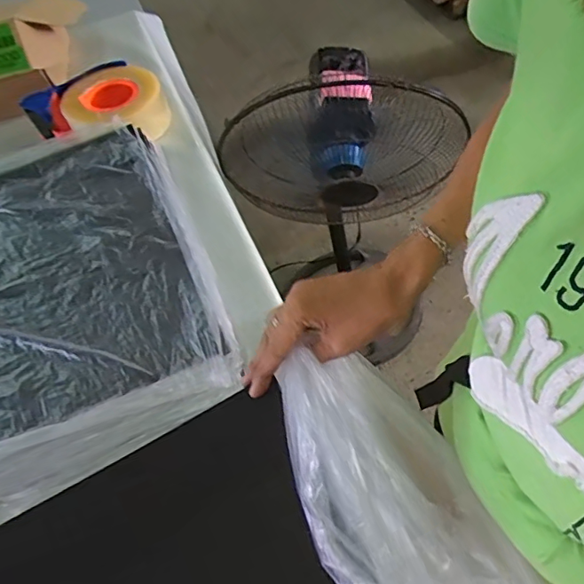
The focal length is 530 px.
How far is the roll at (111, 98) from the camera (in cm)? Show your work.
Edge pixels: (52, 105), (172, 114)
True span: about 16.3 cm
Span in pixels = sqrt((172 - 52)^2 + (114 - 105)^2) = 120 px
Distance = focal length * true span / span in pixels = 530 * 16.3 / 120 = 72.0 cm
